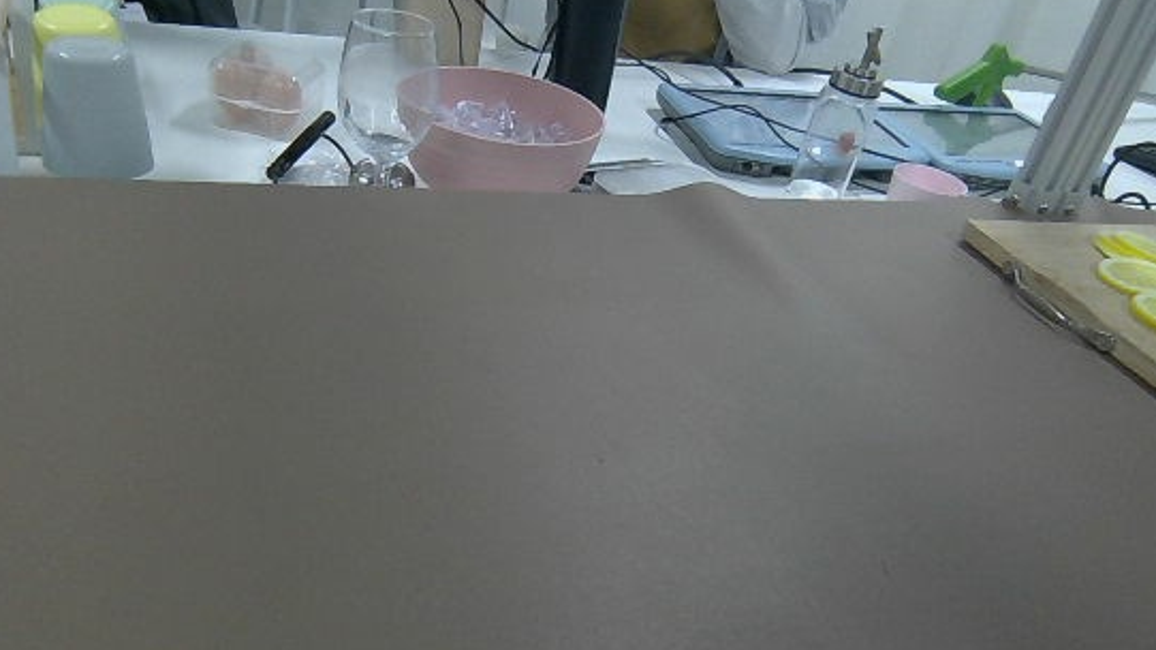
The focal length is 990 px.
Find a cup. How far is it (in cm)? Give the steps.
Position in the image: (913, 182)
Opposite edges: (889, 181), (964, 181)
Span in the image = 964 - 889 = 75 px
Actual span ~ 7.4 cm
Depth = focal length * actual span / span in the image = 990 * 7.4 / 75 = 97.7 cm
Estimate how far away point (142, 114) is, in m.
0.70
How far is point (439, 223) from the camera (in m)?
0.69
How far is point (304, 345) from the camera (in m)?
0.54
